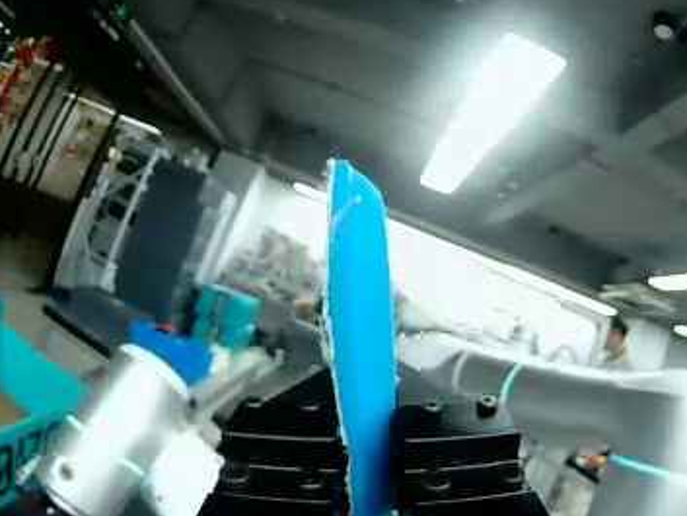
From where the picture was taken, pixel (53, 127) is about 3.4 m away.
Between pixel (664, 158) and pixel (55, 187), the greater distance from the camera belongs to pixel (55, 187).
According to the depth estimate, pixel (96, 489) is 0.3 m from the camera.
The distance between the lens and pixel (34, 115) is 3.1 m.
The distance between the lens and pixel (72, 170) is 3.7 m.
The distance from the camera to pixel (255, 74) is 3.7 m.
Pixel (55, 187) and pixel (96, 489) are 4.5 m apart.
